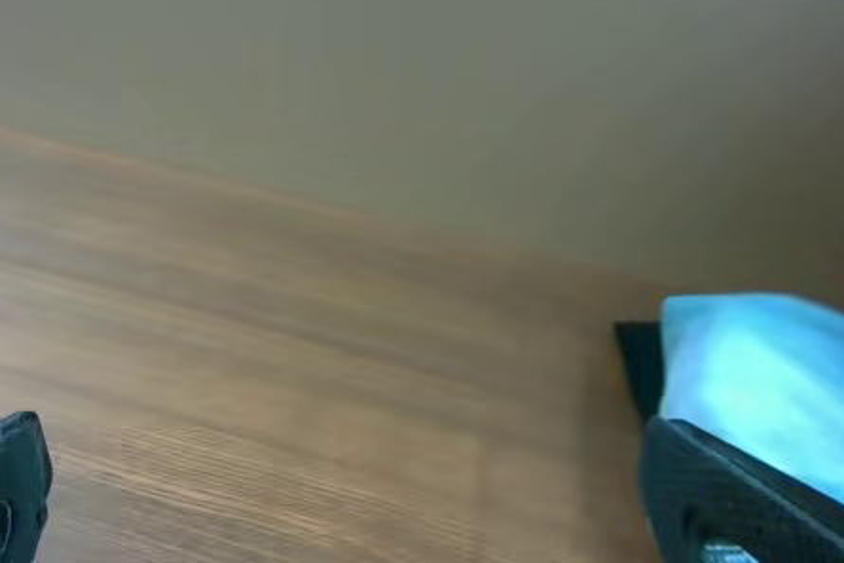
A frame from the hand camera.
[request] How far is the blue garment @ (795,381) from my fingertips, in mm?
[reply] approx. 354mm
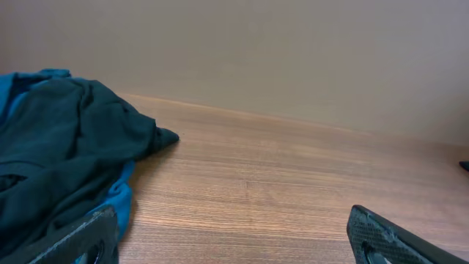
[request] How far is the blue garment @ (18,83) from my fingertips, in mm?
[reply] approx. 391mm
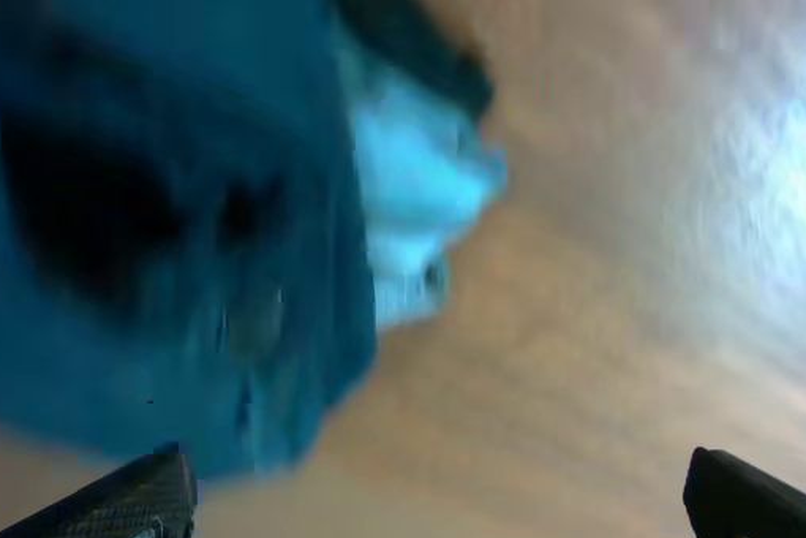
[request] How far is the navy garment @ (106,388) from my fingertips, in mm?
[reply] approx. 146mm
